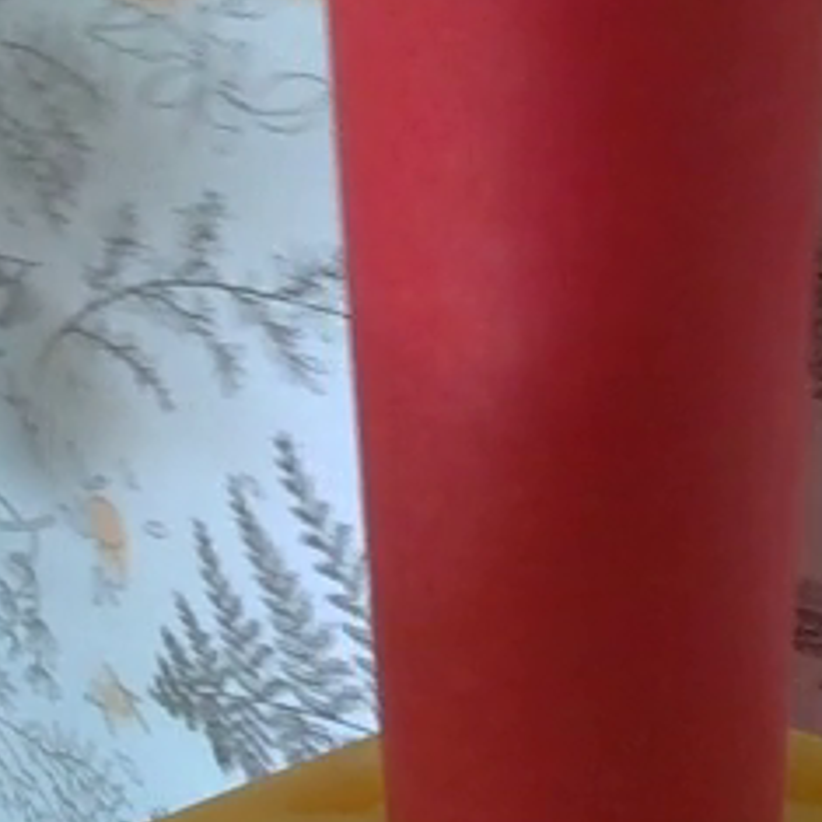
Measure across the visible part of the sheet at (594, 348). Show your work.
Real size ≈ 1.7 cm
Edges: (355, 348), (809, 348)
Size in pixels = 809 - 355 = 454 px
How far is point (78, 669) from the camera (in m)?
0.300
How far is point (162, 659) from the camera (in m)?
0.271
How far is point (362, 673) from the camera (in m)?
0.224
